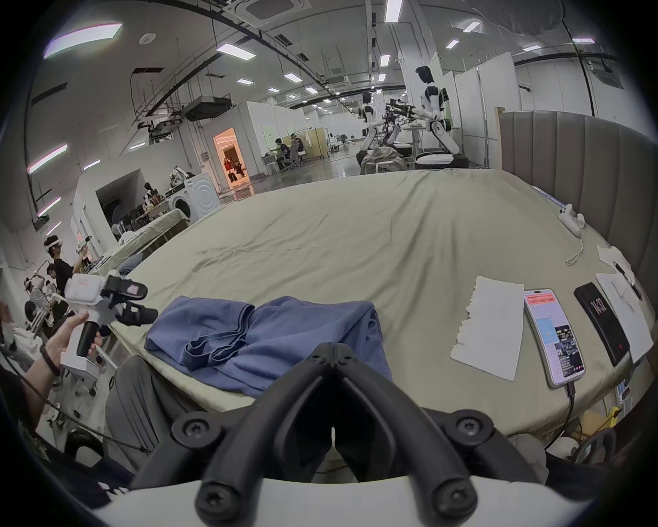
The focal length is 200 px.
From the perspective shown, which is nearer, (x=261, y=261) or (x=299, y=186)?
(x=261, y=261)

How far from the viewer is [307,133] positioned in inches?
262.84

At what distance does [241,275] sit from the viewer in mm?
413

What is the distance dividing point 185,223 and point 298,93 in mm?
7754

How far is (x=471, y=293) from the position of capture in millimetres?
236

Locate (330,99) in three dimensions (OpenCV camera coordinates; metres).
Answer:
(0.044, -6.467, 6.098)

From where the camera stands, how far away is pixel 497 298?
212 millimetres

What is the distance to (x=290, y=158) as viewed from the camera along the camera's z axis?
6.519m

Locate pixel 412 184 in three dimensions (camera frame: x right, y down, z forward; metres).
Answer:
(0.333, -0.314, 0.707)

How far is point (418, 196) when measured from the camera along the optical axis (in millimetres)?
588

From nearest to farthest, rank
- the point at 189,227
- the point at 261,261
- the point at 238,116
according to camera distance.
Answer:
the point at 261,261
the point at 189,227
the point at 238,116

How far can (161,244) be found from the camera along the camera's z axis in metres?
1.628

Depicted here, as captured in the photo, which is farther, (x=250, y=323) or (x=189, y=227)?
(x=189, y=227)

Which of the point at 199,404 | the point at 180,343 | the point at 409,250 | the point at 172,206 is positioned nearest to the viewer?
the point at 199,404

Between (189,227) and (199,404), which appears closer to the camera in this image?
(199,404)

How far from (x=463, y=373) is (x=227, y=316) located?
12.62 inches

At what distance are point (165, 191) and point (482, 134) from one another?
8.834 meters

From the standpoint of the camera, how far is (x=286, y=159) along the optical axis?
257.21 inches

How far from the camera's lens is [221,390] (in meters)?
0.195

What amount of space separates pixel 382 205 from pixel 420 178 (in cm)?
39.0

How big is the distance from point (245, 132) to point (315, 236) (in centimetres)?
793.0

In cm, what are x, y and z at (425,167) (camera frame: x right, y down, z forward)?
(119.6, -118.7, 208.6)

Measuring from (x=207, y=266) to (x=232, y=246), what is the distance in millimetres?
107
